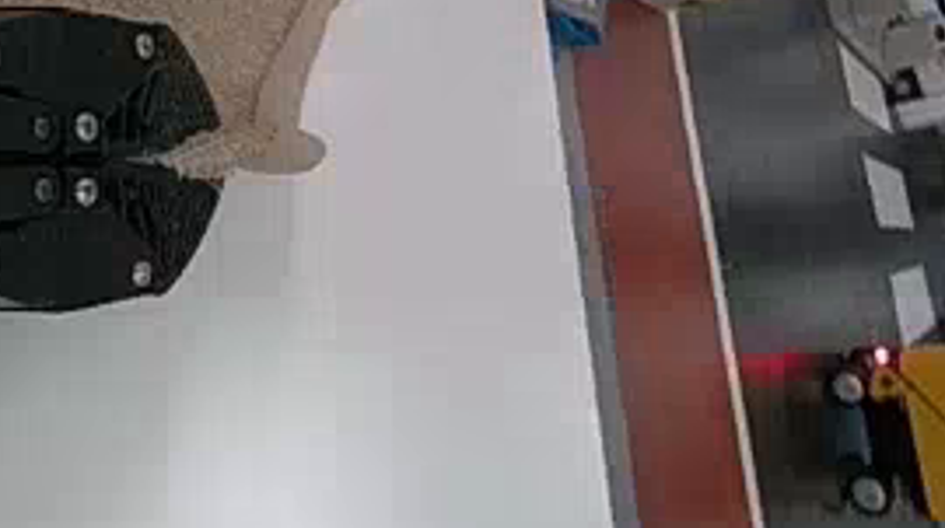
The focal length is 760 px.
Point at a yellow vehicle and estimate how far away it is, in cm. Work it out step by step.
Location: (929, 393)
Endpoints: (932, 347), (932, 515)
Apparent size = 515 - 347 = 168 px
Physical size ~ 74.4 cm
Distance from the camera = focal length * physical size / apparent size = 760 * 74.4 / 168 = 336.6 cm
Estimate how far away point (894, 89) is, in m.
8.262
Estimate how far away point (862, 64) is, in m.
6.867
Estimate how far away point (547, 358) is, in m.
0.360
